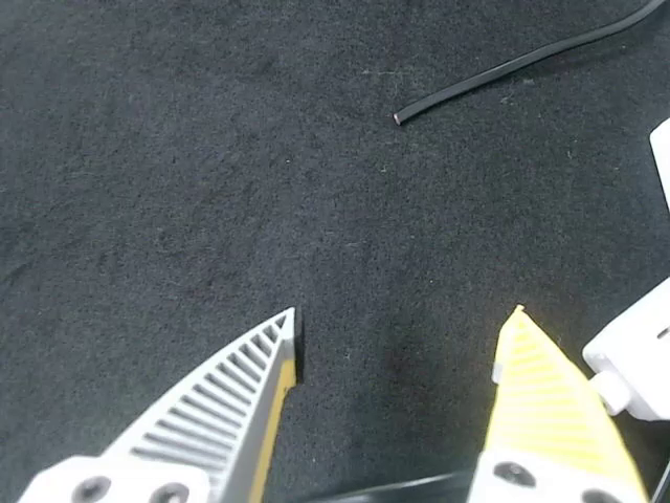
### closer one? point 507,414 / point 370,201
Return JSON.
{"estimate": "point 507,414"}

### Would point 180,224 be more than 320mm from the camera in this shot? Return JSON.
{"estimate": false}

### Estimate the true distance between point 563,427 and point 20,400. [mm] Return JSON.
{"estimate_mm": 175}

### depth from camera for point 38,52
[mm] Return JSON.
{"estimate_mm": 223}

